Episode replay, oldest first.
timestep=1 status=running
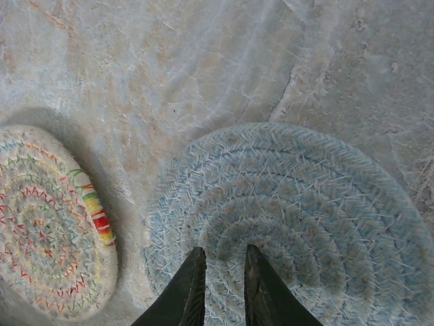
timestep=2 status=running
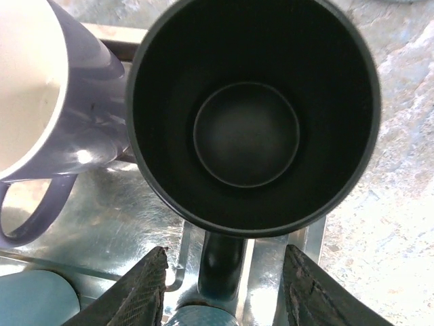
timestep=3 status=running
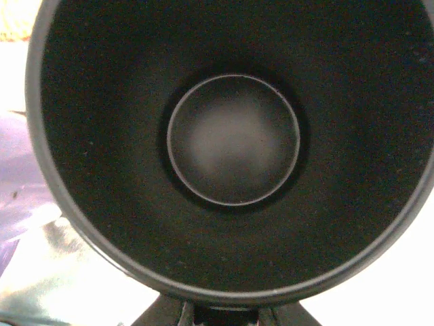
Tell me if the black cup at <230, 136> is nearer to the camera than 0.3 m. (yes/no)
yes
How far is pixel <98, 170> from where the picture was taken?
0.069 m
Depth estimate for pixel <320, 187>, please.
0.094 m
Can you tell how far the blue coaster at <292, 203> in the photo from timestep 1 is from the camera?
0.086 m
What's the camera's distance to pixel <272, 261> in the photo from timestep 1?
0.093 m
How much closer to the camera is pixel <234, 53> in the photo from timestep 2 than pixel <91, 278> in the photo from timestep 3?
0.088 m
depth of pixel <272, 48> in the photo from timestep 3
0.102 m
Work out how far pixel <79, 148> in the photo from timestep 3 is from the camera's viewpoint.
0.064 m
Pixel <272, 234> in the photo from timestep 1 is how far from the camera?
0.091 m
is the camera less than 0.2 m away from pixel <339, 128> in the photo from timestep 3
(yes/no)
yes
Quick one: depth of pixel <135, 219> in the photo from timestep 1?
0.120 m
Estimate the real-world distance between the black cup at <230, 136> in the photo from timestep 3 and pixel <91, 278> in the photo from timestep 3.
0.167 m
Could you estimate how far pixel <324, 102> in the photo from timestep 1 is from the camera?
0.082 m
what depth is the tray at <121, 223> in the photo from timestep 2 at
0.187 m
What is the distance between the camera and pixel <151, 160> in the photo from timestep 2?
0.091 m
